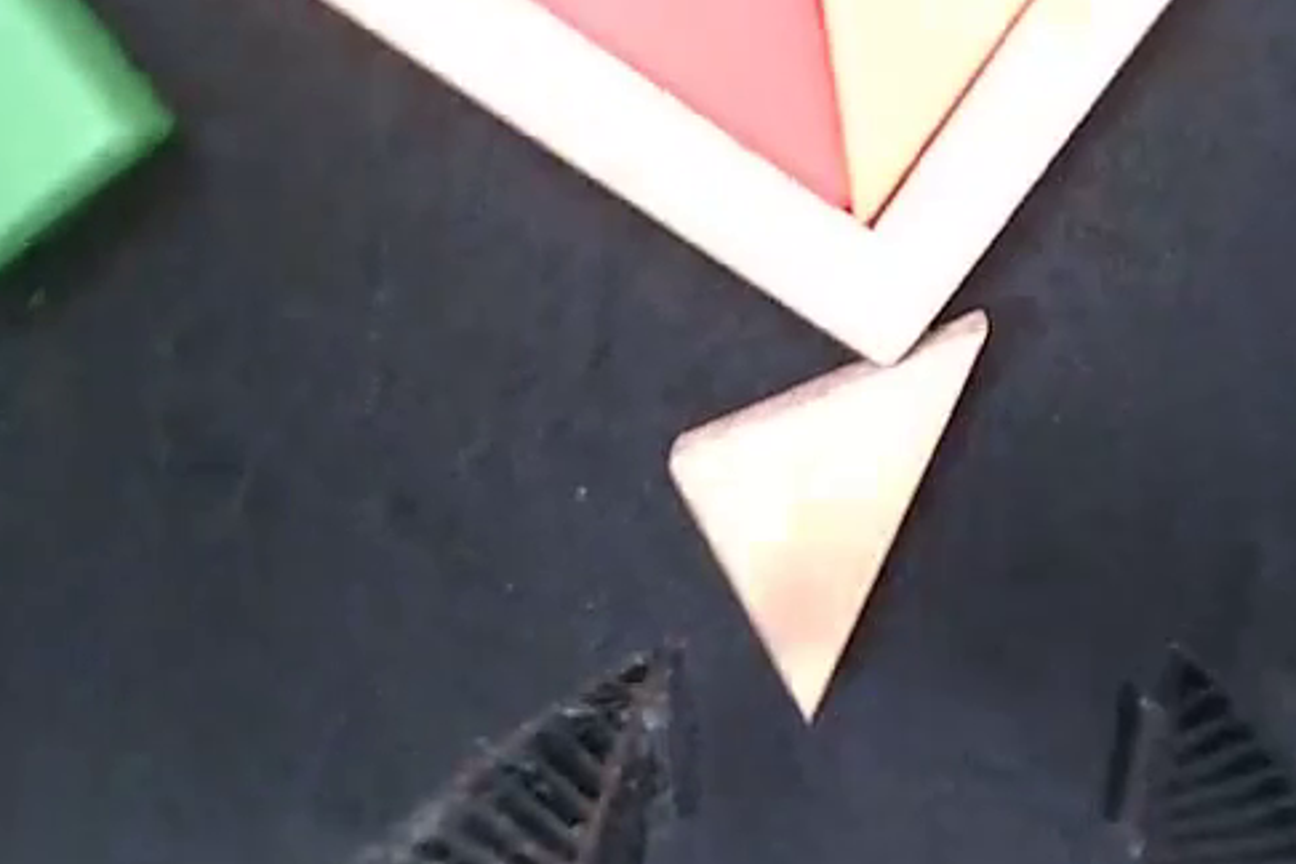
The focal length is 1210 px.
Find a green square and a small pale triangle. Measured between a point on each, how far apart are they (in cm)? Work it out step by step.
Green square: at (20, 132), depth ≈ 11.2 cm
Small pale triangle: at (822, 502), depth ≈ 13.0 cm
Gap across the image ≈ 8.2 cm
Depth gap = 13.0 − 11.2 = 1.8 cm
Distance = √(gap across the image² + depth gap²) = √(8.2² + 1.8²) = 8.4 cm
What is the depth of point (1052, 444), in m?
0.127
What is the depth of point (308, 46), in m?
0.115
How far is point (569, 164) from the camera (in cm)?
11.7
